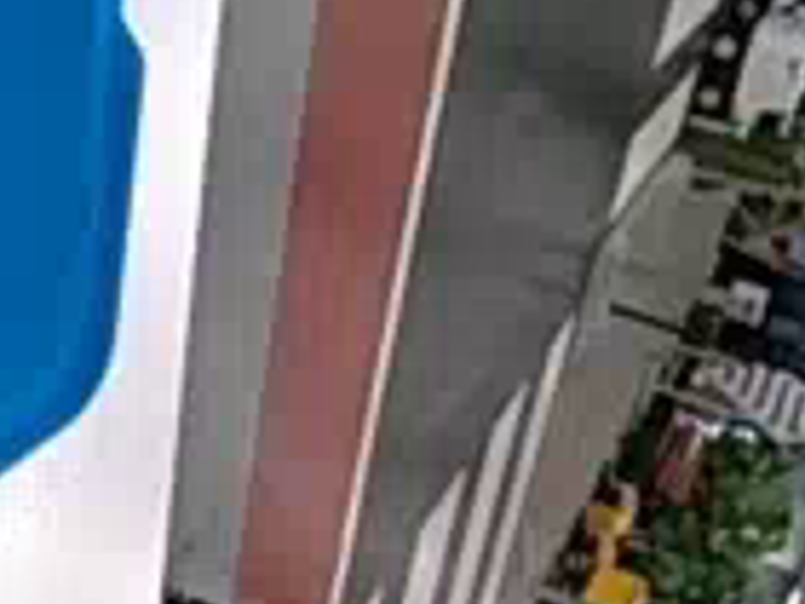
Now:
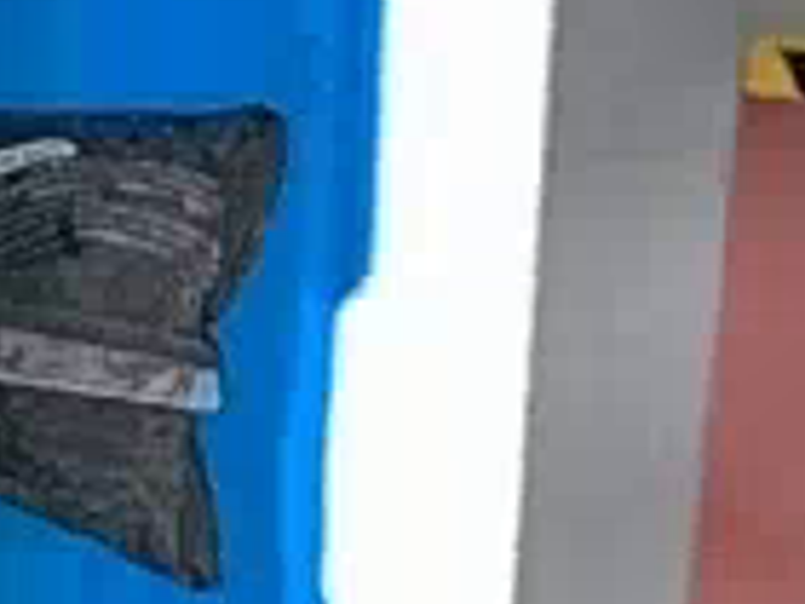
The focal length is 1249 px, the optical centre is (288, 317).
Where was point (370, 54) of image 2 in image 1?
out of view
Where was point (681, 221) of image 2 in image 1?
out of view
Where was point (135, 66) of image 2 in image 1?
out of view
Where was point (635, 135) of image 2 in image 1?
out of view
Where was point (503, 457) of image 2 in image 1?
out of view
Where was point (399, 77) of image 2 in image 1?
out of view
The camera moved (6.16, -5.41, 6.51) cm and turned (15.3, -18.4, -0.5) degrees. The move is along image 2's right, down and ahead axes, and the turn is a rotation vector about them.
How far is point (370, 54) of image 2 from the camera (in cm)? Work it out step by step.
Match in image 1: out of view, so can't triangulate
Depth ≈ 26.3 cm
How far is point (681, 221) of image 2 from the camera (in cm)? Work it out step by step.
Match in image 1: out of view, so can't triangulate
Depth ≈ 218.9 cm
